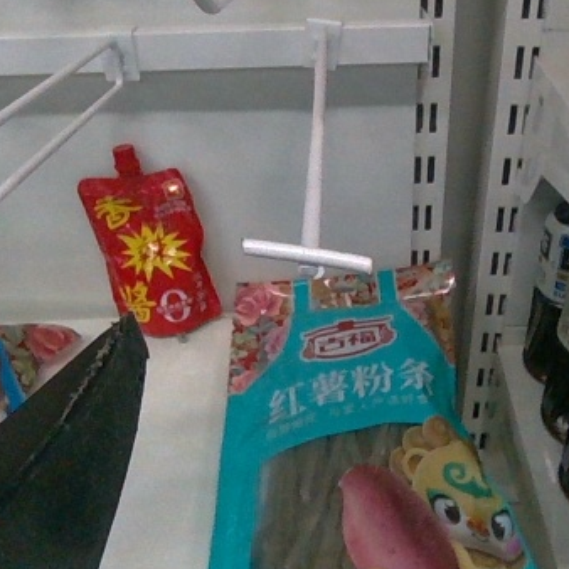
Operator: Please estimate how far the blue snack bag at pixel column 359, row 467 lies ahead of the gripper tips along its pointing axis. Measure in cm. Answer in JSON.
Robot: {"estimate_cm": 21}
